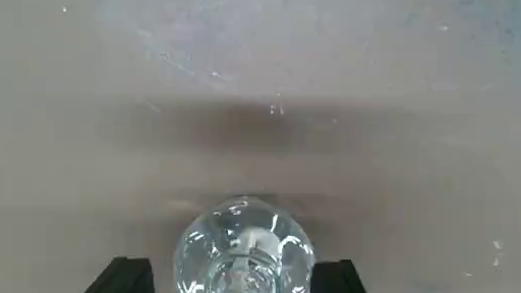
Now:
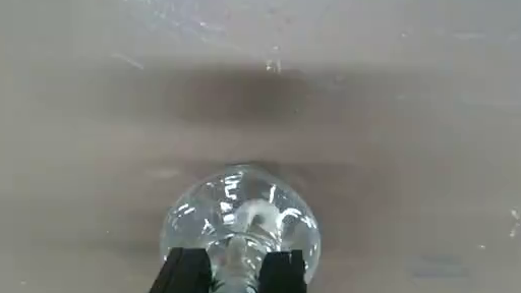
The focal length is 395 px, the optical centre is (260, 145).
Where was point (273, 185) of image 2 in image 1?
[275, 215]
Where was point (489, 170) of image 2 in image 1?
[470, 205]
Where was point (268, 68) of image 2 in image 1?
[271, 112]
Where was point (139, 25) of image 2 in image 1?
[159, 73]
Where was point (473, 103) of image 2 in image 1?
[454, 145]
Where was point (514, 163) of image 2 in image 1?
[492, 199]
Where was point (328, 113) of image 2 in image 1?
[323, 152]
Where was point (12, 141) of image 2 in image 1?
[40, 172]
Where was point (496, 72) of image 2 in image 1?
[473, 118]
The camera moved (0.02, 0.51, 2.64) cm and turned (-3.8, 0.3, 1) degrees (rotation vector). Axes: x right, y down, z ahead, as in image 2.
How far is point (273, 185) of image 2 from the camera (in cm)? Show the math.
Same point in image 1: (275, 215)
Lens distortion: small
With the camera's turn undone = (275, 215) rotated by (3.8, -0.3, -1) degrees = (274, 188)
Disparity in y = 188 - 185 = 3 px, too small to triangulate
Depth ~ 21.5 cm
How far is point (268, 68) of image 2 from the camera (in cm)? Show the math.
Same point in image 1: (271, 112)
Lens distortion: small
With the camera's turn undone = (271, 112) rotated by (3.8, -0.3, -1) degrees = (268, 85)
Disparity in y = 85 - 68 = 17 px
Pixels from centre = 85 - 145 = -60 px
Depth = (focal length * move down - pixels from centre * move ahead) / disparity = (395 * 0.51 - (-60) * 2.64) / 17 = (201.45 - (-158.4)) / 17 = 359.85 / 17 = 21.2 cm
